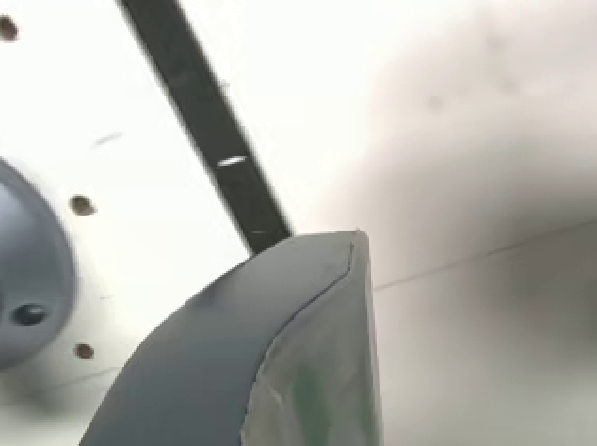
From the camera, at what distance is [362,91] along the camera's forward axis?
263 millimetres

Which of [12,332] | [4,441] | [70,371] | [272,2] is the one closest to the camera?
[272,2]

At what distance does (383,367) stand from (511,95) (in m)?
0.12

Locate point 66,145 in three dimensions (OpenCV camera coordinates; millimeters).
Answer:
(-85, -28, 284)

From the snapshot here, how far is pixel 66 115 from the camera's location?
0.28 metres

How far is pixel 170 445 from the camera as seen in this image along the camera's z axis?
0.259 ft

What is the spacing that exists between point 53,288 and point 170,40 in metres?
0.11

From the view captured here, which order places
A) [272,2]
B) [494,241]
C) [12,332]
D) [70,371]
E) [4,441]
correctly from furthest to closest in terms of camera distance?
[4,441] > [70,371] > [12,332] > [494,241] > [272,2]

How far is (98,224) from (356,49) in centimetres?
12.1

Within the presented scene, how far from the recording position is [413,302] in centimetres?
29.6

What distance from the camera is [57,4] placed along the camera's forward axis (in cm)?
26.3

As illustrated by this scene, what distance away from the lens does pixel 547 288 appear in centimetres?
28.6

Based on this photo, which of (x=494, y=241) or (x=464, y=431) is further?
(x=464, y=431)

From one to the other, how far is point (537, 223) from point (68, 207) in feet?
0.59

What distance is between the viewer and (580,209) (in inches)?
10.67

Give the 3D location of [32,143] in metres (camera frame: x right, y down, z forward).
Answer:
(-0.098, -0.028, 0.285)

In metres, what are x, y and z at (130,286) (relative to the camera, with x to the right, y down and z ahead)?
(-0.068, 0.027, 0.307)

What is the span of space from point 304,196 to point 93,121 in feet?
0.27

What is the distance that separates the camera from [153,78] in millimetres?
270

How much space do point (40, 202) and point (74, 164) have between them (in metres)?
0.02

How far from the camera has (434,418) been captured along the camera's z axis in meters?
0.32

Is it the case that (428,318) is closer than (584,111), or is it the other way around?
(584,111)

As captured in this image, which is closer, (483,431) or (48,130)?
(48,130)
